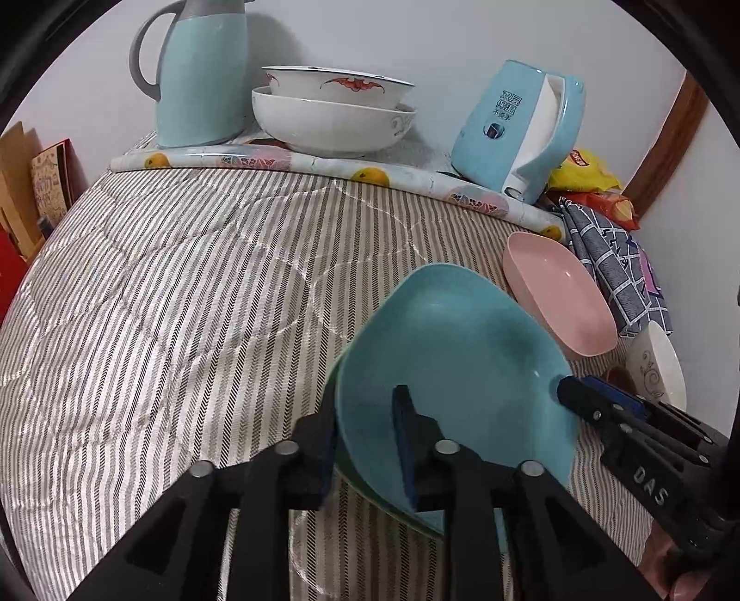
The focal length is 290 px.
Who's farther from the camera here, the green plate near (x=356, y=476) or the teal square plate near (x=455, y=365)?

the teal square plate

How far away from the viewer does point (x=169, y=359) sit?

5.5 in

What's the depth of point (x=292, y=167) in this frame?

9.8 in

Where along the depth axis is point (x=417, y=229), counting from the camera?

9.9 in

which is nearer, point (x=504, y=319) or point (x=453, y=199)

point (x=504, y=319)

I'd like the distance from the camera to point (x=501, y=440).

5.8 in

distance from camera to point (x=303, y=363)?

6.3 in

